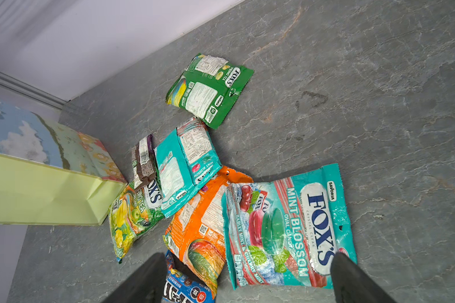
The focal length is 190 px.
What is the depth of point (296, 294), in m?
0.246
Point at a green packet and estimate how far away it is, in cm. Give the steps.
Position in the image: (205, 91)
Opposite edges: (192, 112), (225, 59)
Span in pixels = sqrt((225 - 192)^2 + (112 - 59)^2) = 62 px
Actual span ≈ 12.3 cm
Depth = focal length * actual span / span in pixels = 190 * 12.3 / 62 = 37.7 cm
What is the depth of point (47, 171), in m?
0.325
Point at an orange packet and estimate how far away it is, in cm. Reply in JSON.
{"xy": [194, 234], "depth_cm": 29.1}
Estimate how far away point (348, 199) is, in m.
0.252
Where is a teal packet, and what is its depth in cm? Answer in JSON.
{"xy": [286, 217], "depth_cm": 24.1}
